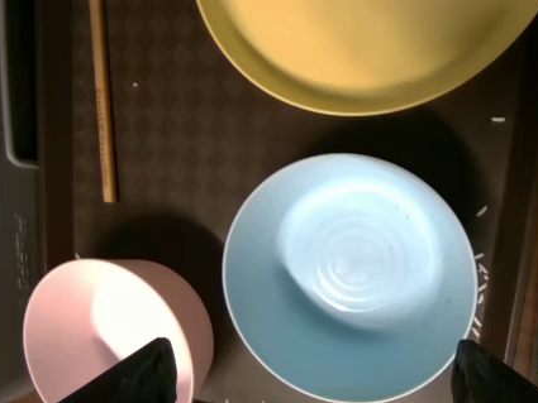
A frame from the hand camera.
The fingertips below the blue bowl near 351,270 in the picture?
Yes.
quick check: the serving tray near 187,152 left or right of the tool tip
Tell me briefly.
Hmm, left.
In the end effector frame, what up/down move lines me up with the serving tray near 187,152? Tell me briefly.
That's 0.3 inches up, gripper frame.
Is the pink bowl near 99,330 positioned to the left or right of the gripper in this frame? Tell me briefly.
The answer is left.
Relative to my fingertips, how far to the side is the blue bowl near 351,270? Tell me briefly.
From here, 0.9 inches right.
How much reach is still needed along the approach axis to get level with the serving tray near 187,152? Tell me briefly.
Approx. 7.0 inches.
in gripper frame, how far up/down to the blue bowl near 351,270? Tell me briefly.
It's 2.0 inches down in the gripper's frame.
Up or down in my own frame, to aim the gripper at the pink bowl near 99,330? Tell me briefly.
It's down in the gripper's frame.
